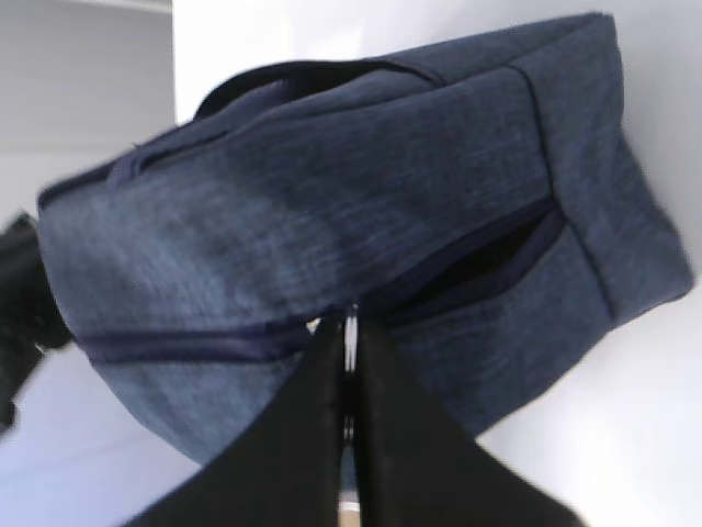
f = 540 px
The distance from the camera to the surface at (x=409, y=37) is 15.1 inches.
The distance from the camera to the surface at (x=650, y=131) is 9.9 inches.
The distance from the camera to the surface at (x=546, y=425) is 12.4 inches.
